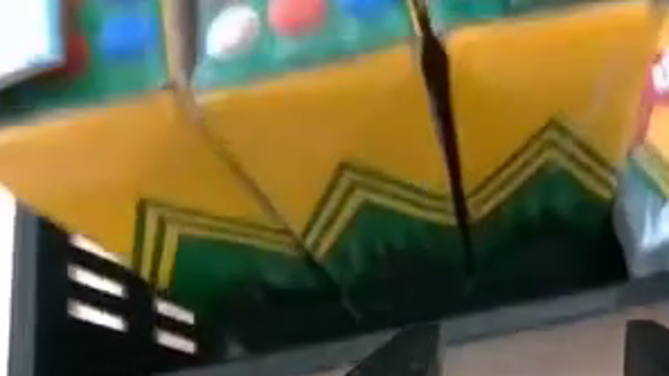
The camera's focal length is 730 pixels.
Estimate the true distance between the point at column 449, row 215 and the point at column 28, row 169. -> My estimate is 58 millimeters.
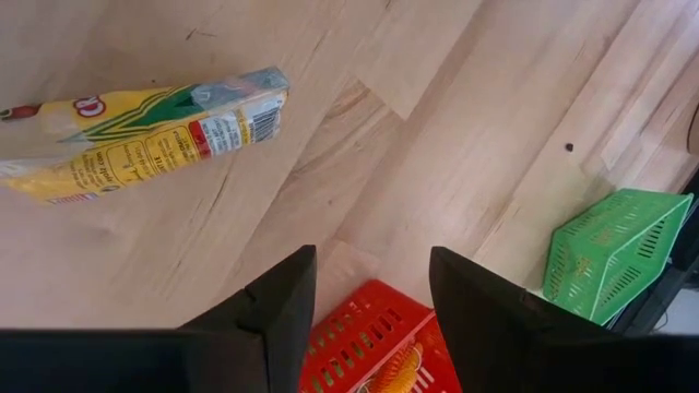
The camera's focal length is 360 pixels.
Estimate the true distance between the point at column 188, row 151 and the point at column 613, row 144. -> My estimate is 394 millimeters.
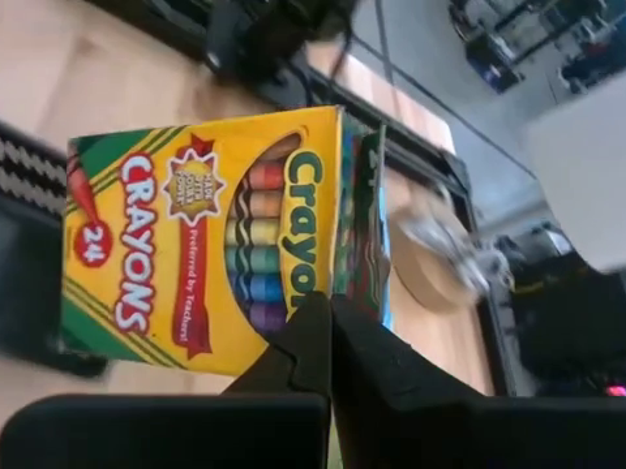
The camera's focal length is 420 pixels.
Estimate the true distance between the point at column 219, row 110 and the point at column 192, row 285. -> My estimate is 314 millimeters.
